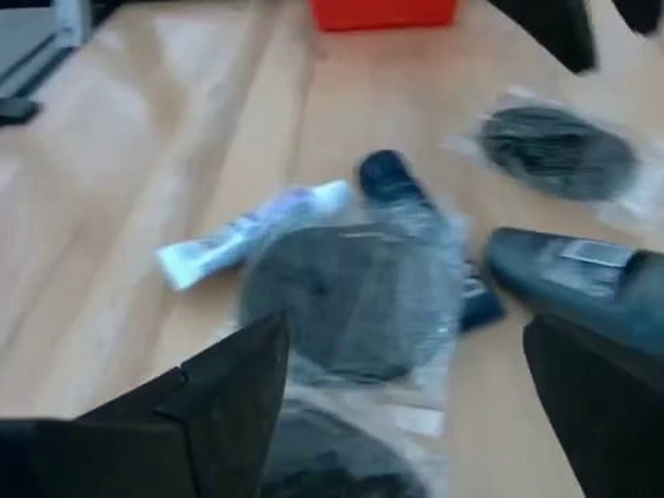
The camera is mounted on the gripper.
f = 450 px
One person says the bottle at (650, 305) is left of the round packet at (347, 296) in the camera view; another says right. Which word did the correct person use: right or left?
right
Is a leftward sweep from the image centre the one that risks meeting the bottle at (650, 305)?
no
